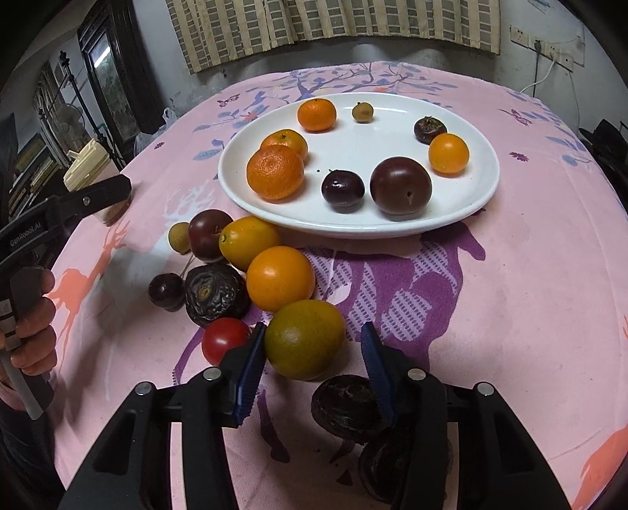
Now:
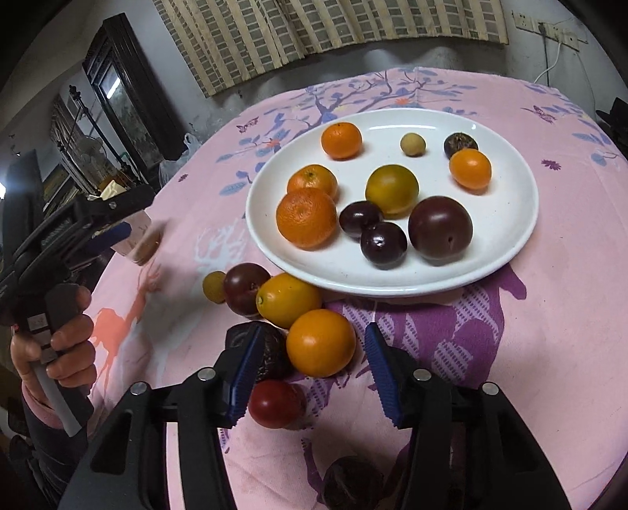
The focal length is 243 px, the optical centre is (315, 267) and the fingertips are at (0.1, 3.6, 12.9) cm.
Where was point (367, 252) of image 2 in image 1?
[327, 196]
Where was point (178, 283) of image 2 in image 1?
[144, 238]
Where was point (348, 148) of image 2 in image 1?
[322, 122]
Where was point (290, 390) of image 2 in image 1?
[246, 329]
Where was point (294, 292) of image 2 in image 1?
[257, 231]
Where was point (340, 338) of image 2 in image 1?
[299, 270]
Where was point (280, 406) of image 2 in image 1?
[234, 343]
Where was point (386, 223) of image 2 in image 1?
[347, 172]
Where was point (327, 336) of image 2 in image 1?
[287, 268]
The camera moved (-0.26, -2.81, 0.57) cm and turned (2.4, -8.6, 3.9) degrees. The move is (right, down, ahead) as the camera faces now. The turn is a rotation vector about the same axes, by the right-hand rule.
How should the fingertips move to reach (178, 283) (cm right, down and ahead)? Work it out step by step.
Same point in image 1: (144, 238)
Lens distortion: too large to triangulate
Estimated depth ~ 23.6 cm
Right of the camera ~ -15.1 cm
Down from the camera ~ 1.8 cm
From the fingertips = (right, down, depth) - fingertips = (-15.1, 1.8, 23.6) - (0.1, 3.6, 12.9) = (-15.2, -1.8, 10.7) cm
Is that point where the fingertips would close? no
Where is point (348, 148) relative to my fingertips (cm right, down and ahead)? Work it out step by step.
Same point in image 1: (322, 122)
Lens distortion: too large to triangulate
Estimated depth ~ 23.3 cm
Right of the camera ~ 3.5 cm
Down from the camera ~ -12.6 cm
From the fingertips = (right, down, depth) - fingertips = (3.5, -12.6, 23.3) - (0.1, 3.6, 12.9) = (3.4, -16.2, 10.4) cm
Is that point where the fingertips would close? no
